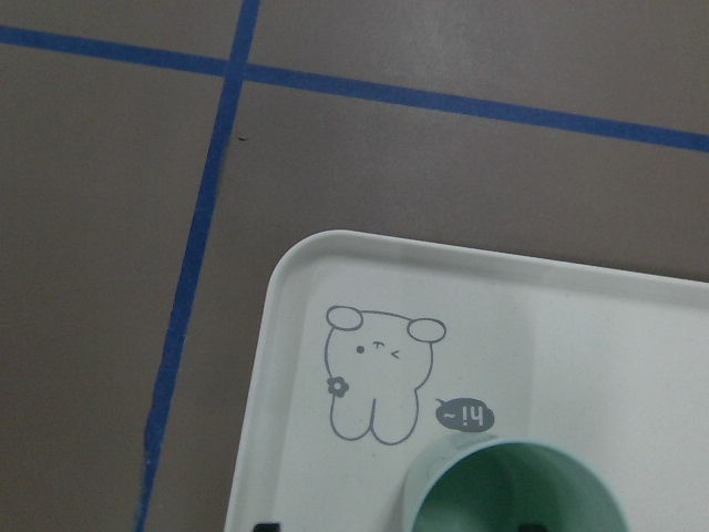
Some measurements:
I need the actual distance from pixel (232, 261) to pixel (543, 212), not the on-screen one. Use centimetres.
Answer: 16.3 cm
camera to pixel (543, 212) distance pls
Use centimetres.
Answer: 26.8 cm
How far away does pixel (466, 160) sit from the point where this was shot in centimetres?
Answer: 27.2 cm
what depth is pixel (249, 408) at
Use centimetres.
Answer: 24.3 cm
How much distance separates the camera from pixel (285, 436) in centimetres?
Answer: 24.7 cm
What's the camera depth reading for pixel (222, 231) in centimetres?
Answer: 26.4 cm
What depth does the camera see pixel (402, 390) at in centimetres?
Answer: 25.1 cm
